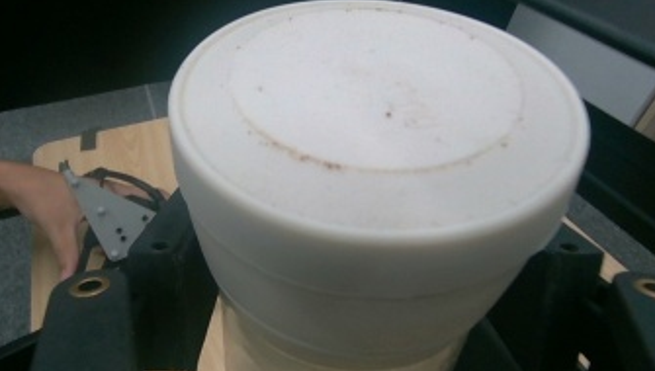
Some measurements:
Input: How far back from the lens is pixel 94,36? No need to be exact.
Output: about 1.20 m
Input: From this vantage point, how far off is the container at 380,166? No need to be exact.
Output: about 0.05 m
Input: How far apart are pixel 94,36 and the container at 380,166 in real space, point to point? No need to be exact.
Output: about 1.41 m
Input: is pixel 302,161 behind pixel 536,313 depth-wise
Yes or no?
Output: no
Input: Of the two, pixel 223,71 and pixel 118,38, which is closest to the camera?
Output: pixel 223,71
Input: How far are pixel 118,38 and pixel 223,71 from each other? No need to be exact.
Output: about 1.39 m
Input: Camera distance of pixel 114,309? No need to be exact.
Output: about 0.06 m
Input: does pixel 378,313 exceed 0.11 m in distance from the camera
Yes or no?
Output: no
